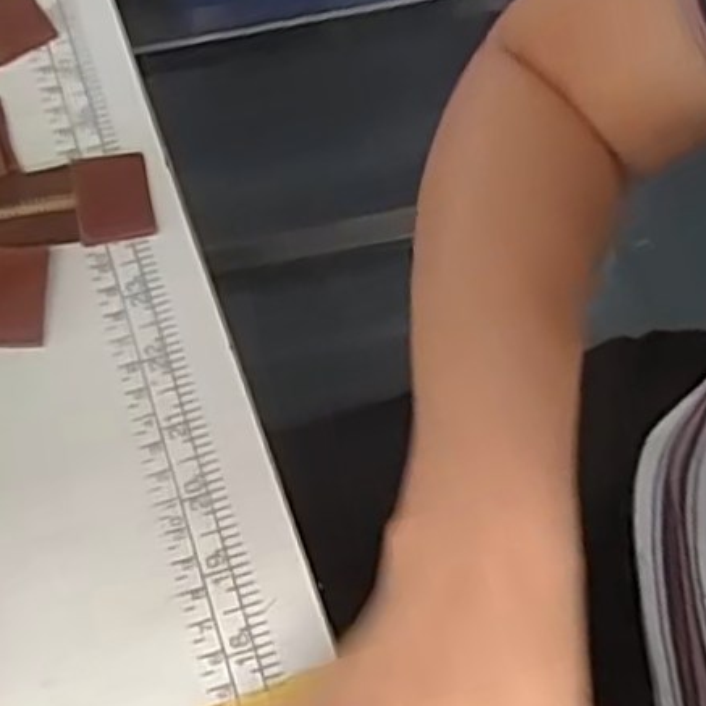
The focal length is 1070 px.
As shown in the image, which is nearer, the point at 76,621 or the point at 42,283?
the point at 76,621

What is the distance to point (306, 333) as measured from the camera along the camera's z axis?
1.101 metres

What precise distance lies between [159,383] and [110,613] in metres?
0.075

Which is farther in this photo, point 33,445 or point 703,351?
point 703,351

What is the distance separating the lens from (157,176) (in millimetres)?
380

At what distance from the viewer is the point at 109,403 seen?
343 mm

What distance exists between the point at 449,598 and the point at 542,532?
0.093 ft

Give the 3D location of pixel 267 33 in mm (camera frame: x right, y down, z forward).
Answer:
(-61, -225, 749)

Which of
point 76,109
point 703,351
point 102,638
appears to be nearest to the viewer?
point 102,638

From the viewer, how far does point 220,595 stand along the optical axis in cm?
32.1

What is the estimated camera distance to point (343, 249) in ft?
3.533

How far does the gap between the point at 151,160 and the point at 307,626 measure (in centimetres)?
17.4

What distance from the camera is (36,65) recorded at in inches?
15.52

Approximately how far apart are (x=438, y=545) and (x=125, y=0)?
1.933ft

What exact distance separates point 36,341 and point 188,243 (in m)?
0.063

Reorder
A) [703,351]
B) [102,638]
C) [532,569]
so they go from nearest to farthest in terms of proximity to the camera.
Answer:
[532,569] < [102,638] < [703,351]

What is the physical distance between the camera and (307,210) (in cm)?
120.5

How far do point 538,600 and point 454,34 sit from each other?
2.052 feet

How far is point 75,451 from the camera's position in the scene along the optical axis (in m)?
0.336

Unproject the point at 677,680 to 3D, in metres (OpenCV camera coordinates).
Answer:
(0.124, 0.126, 0.421)

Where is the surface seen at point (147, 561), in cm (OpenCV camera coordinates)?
(-6.3, 6.4, 32.4)

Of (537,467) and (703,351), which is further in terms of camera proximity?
(703,351)

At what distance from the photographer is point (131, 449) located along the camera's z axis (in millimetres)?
338
